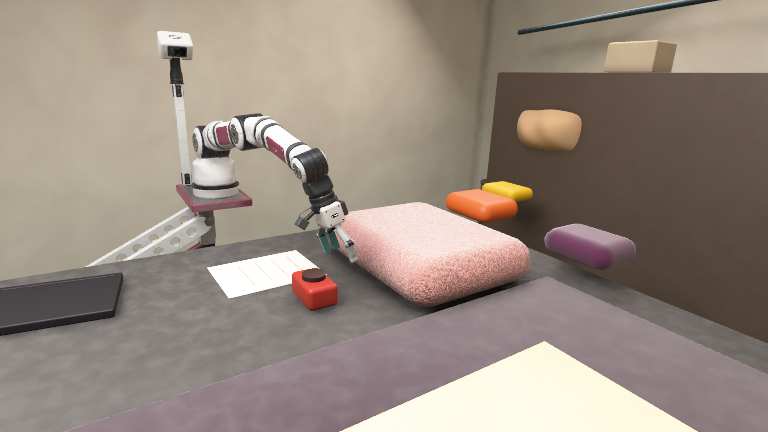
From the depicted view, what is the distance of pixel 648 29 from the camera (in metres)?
2.370

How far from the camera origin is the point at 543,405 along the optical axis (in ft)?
2.433

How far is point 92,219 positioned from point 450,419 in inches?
88.02

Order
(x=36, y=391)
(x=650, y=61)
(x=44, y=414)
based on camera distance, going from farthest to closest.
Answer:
1. (x=650, y=61)
2. (x=36, y=391)
3. (x=44, y=414)

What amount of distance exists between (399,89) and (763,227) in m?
2.164

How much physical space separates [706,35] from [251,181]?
253.8 cm

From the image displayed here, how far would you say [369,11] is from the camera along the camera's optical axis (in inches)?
108.31

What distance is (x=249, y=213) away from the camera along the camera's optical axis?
267.5cm

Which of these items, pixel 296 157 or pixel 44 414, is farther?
pixel 296 157

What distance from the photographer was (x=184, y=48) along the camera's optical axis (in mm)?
1549

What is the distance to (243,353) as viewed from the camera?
892 mm

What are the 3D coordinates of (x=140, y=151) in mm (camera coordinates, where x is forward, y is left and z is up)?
(2267, 1269, 336)

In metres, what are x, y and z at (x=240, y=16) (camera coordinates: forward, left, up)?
(2.355, 0.777, 1.080)

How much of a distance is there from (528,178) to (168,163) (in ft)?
6.246

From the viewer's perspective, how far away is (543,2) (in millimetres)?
2882

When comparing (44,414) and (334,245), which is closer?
(44,414)

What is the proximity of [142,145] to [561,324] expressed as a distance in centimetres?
217.8

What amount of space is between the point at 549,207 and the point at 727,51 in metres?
1.132

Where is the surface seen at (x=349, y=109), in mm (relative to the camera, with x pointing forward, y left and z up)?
(2857, 226, 699)

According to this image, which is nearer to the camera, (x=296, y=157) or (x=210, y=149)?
(x=296, y=157)

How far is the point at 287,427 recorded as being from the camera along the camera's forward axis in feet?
2.241

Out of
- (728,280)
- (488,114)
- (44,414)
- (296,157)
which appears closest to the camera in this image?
(44,414)

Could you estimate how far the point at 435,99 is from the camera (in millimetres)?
3217
